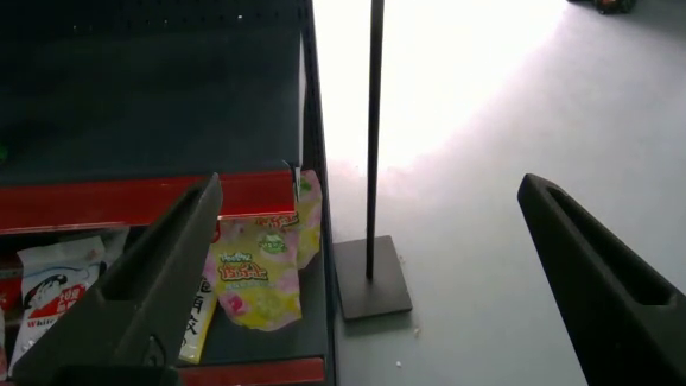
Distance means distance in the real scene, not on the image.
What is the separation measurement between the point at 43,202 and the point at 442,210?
127.7 centimetres

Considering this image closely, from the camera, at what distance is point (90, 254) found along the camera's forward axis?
0.702m

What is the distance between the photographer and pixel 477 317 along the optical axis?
1.167m

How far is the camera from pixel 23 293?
0.654 meters

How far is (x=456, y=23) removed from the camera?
2294mm

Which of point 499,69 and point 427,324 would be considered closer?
point 427,324

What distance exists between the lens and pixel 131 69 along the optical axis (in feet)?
1.462

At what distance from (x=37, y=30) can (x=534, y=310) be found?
131.7 cm

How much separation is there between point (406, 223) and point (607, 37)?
5.693ft

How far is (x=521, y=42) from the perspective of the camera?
84.74 inches

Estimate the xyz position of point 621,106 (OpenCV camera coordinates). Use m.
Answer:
(1.277, -0.398, 1.806)

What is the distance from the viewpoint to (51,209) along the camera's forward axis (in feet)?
1.026

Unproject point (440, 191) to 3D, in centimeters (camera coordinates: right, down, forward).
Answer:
(37.2, -0.4, 149.4)

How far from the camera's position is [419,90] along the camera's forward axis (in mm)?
1901

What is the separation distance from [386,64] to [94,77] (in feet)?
5.795

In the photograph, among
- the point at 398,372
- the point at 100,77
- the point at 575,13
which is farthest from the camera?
the point at 575,13

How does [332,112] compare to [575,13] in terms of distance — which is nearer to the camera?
[332,112]

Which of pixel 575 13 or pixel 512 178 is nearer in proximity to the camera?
pixel 512 178

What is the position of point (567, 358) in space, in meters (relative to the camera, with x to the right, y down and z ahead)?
(0.629, 0.462, 1.086)

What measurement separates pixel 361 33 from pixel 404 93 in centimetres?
57.5

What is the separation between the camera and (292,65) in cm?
43.7

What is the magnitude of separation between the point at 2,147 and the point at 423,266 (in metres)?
1.139

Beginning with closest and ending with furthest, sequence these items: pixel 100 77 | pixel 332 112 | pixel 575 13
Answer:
pixel 100 77 → pixel 332 112 → pixel 575 13
